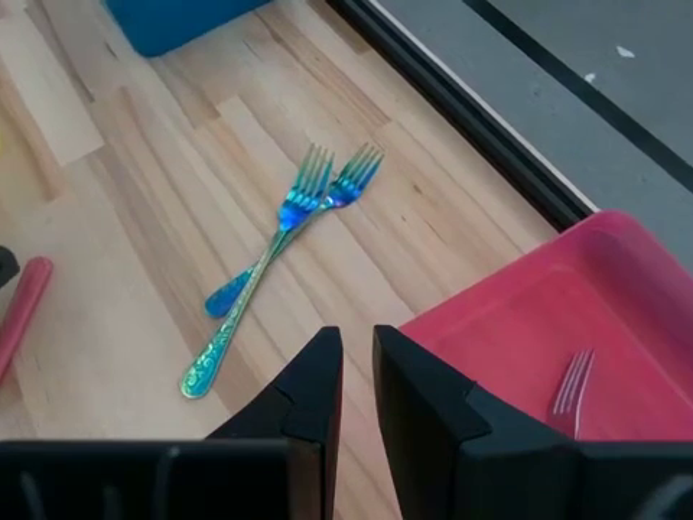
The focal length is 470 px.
How far is pixel 485,393 from me, looking through this camera? Roughly is fine.
Pixel 485,393 sits about 73 millimeters away.
closer one? pixel 660,123 / pixel 550,249
Looks like pixel 550,249.
I need the actual distance from pixel 594,140 to pixel 550,249, not the on-screen one. Roughly is fine.
My estimate is 1354 millimeters.
Give me the range from the camera to pixel 594,140. Roughly is fine.
Maybe 1464 millimeters.
is pixel 622,252 nearer to camera compared to pixel 521,231
Yep
Kindly provide the distance between pixel 660,123 and pixel 521,231. Roughly is fine.
Estimated: 1462 millimeters.
